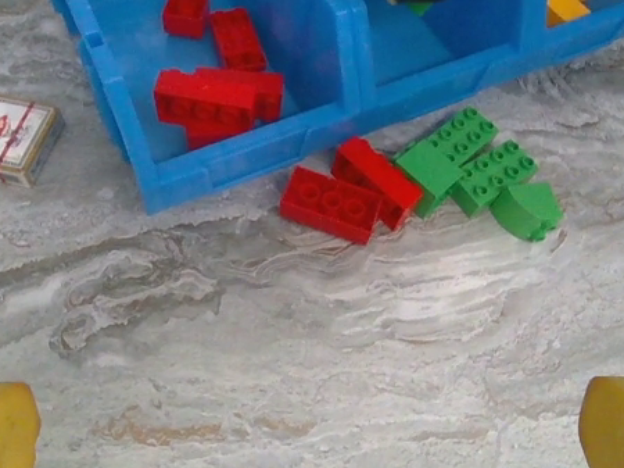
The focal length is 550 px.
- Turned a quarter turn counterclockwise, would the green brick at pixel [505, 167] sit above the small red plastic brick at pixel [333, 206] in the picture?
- yes
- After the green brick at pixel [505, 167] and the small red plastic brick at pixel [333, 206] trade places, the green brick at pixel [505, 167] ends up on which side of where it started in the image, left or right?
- left
